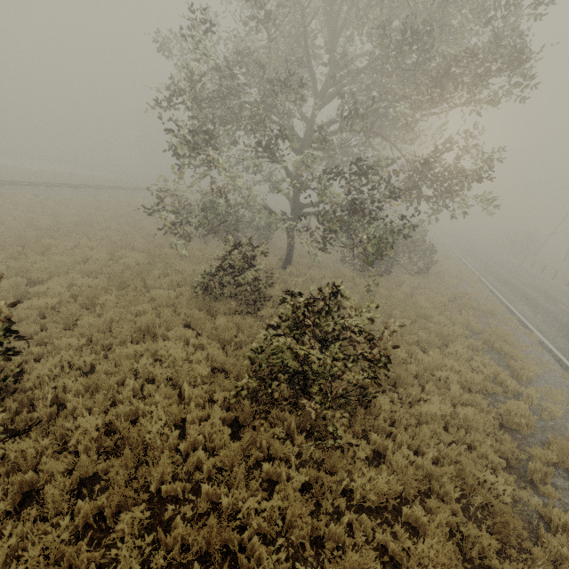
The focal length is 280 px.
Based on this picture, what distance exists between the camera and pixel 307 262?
56.9ft

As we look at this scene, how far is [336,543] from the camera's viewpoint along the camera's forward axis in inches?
173

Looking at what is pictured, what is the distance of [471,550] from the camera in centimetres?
444

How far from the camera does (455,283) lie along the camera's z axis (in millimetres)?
18156

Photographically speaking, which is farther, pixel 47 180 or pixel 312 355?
pixel 47 180

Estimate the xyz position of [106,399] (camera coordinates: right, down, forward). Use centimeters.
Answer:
(-370, 239, 590)

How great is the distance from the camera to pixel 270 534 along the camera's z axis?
438cm

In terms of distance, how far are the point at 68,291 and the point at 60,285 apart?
1.04 ft

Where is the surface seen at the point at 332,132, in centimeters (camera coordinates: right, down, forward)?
(224, -718, 1340)

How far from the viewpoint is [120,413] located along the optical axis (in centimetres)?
543

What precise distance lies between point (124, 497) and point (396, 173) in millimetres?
10955

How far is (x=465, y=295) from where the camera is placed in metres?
16.2

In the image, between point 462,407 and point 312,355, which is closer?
point 312,355

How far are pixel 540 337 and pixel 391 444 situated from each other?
11568 millimetres

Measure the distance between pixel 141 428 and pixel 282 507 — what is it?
2.91m

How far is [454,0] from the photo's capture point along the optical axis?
945 centimetres

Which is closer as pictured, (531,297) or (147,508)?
(147,508)

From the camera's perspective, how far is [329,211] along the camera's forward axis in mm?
11102

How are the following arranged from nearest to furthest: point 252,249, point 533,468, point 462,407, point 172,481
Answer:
point 172,481, point 533,468, point 462,407, point 252,249

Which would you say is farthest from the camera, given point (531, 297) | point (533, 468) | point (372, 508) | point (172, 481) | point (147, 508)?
point (531, 297)

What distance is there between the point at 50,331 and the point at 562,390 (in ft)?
49.4
